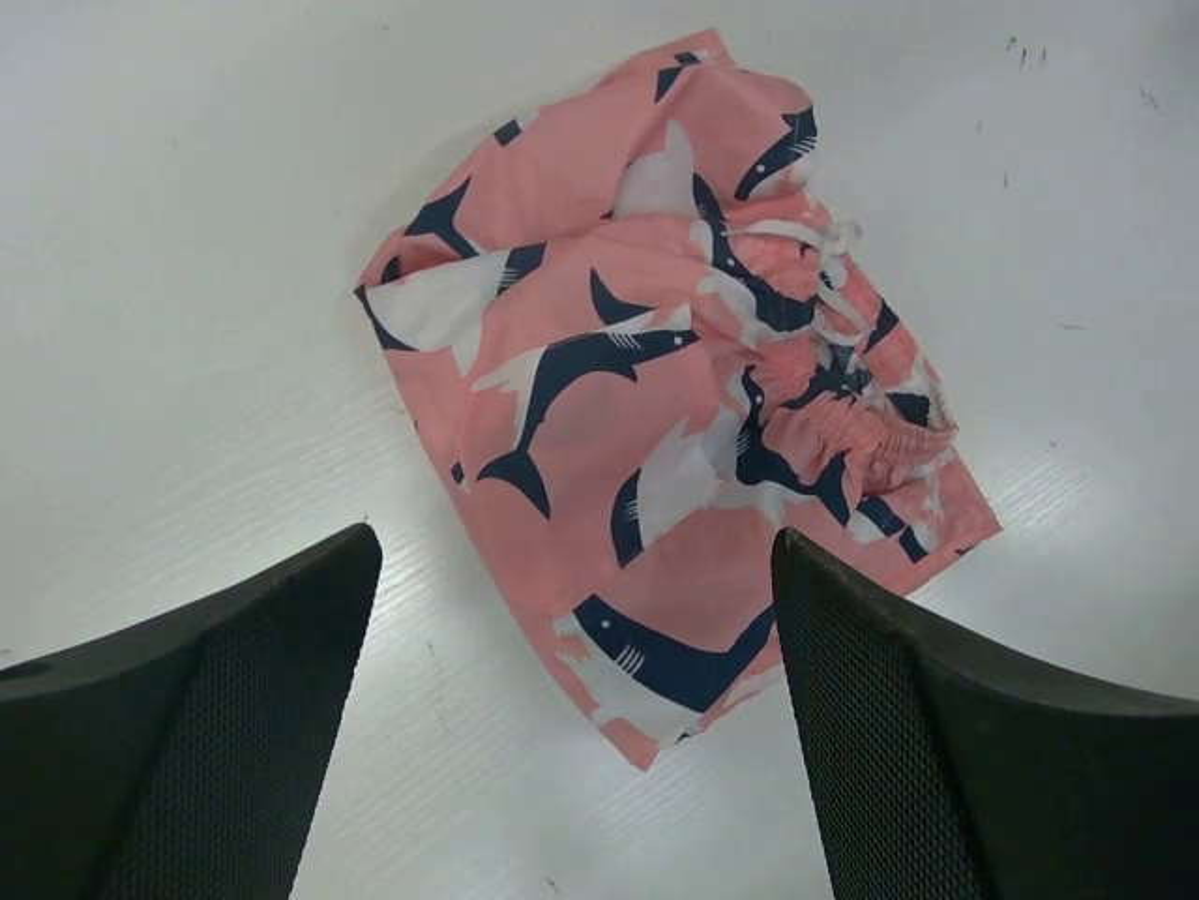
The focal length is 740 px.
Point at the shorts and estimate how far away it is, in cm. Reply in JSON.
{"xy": [675, 404], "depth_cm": 33.9}
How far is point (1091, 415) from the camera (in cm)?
43.8
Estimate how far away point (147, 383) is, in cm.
35.9
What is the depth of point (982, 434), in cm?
42.6
